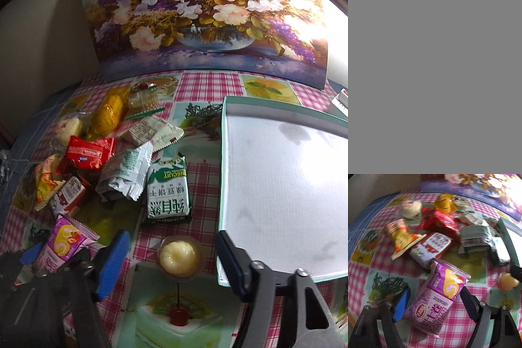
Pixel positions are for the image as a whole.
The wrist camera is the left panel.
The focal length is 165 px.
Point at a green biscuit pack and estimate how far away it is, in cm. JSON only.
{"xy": [168, 195], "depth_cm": 16.0}
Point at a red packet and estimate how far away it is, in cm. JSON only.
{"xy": [89, 157], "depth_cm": 20.3}
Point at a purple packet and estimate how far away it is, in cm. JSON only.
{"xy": [65, 246], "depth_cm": 14.9}
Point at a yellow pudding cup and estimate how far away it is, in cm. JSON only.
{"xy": [179, 257], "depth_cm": 12.3}
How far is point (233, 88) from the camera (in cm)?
25.3
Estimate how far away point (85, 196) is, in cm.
19.9
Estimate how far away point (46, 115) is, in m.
0.419
